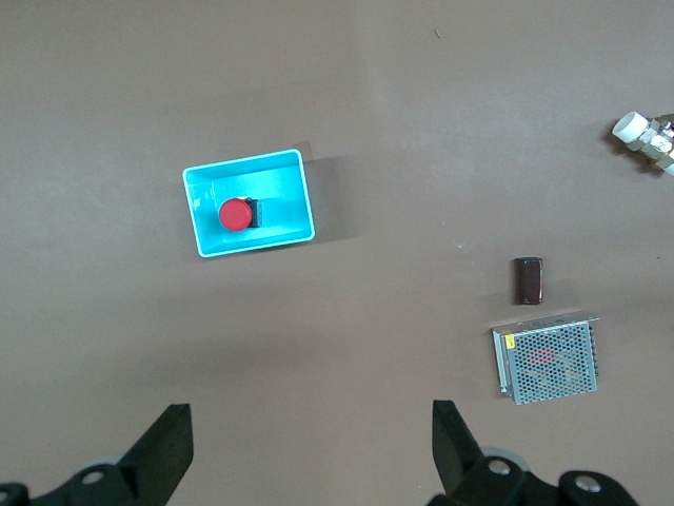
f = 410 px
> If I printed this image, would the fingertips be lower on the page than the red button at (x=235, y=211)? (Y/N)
Y
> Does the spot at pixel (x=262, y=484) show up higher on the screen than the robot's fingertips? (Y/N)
N
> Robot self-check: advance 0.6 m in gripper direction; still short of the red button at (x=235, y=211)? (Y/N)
N
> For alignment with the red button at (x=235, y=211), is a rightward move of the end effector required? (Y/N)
N
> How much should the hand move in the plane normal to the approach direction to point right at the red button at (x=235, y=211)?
0.113 m left, 0.088 m up
